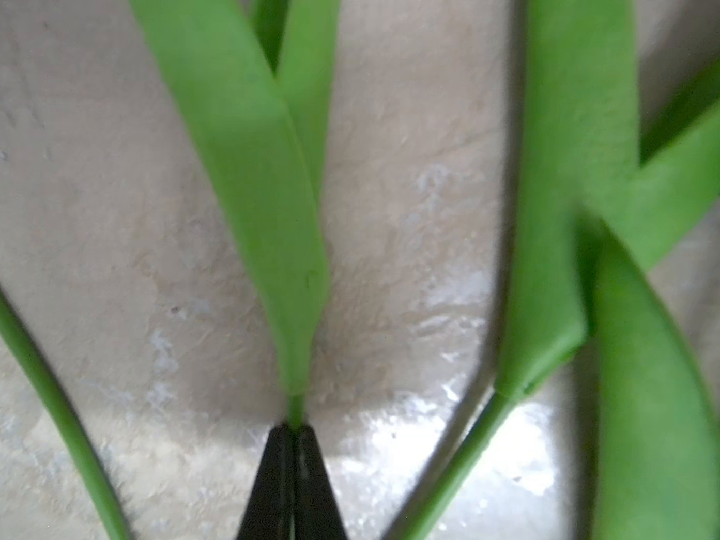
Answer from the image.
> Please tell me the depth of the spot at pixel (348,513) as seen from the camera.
10.5 centimeters
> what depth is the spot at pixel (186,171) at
7.8 centimeters
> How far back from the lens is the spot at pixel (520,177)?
8.2 centimeters
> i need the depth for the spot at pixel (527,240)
8.4 centimeters
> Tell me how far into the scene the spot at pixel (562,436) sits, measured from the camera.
10.1 centimeters
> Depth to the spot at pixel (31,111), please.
7.1 centimeters
